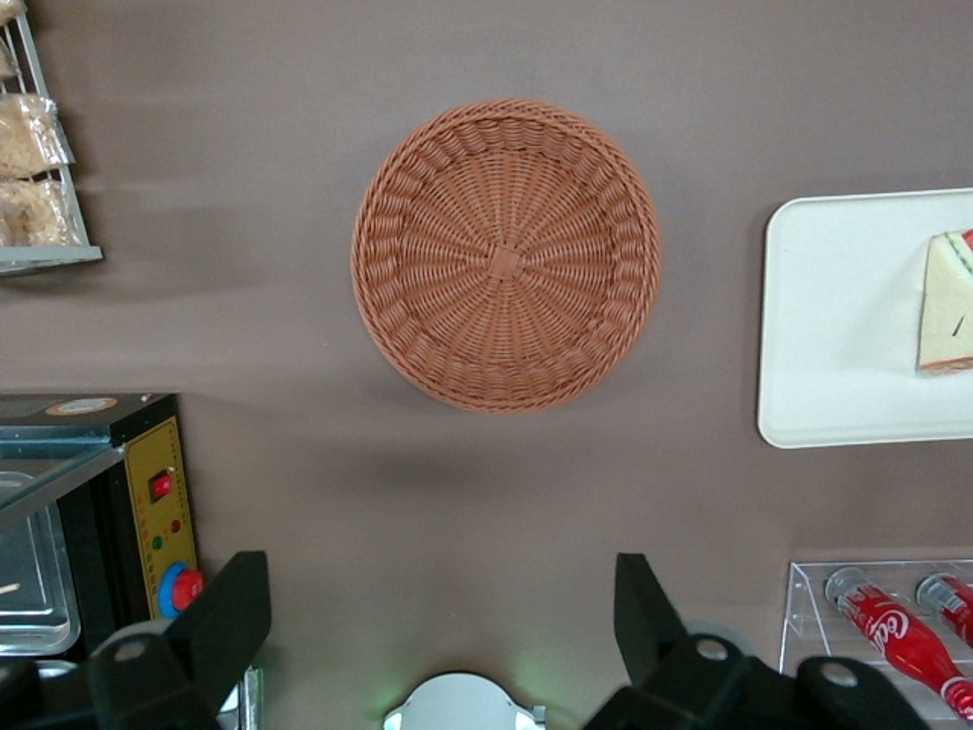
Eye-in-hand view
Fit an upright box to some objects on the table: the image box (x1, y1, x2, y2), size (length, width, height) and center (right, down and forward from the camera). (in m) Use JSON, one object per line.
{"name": "round wicker basket", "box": [351, 99, 661, 412], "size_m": [0.284, 0.282, 0.056], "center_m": [0.018, -0.100, 0.586]}

